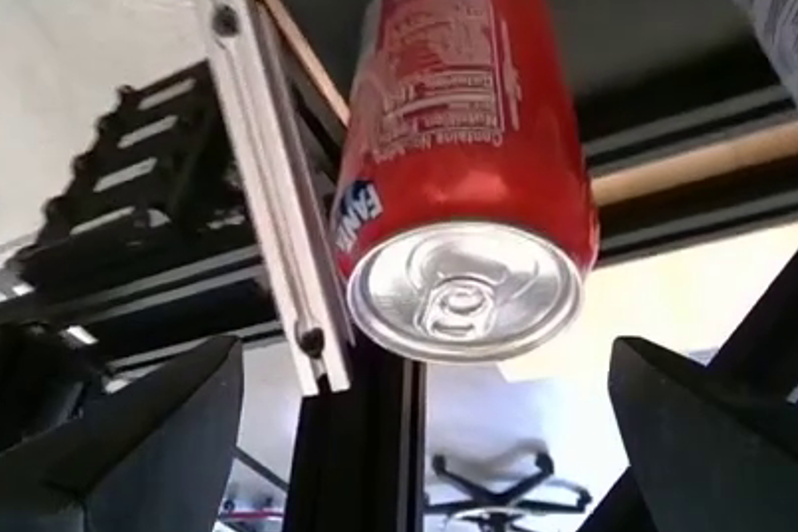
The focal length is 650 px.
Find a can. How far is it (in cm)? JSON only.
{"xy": [463, 203], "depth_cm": 13.8}
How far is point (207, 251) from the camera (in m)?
0.296
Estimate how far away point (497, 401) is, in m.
2.193
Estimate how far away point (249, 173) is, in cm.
22.3
